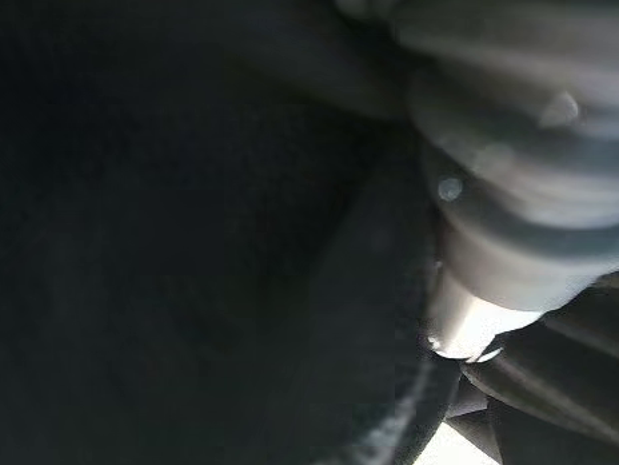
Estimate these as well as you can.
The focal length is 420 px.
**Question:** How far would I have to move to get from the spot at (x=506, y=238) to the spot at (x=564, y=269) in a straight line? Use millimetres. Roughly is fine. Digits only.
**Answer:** 11

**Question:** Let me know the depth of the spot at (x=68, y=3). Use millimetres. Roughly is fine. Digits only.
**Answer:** 71

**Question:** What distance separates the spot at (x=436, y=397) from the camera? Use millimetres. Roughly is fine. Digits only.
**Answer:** 83

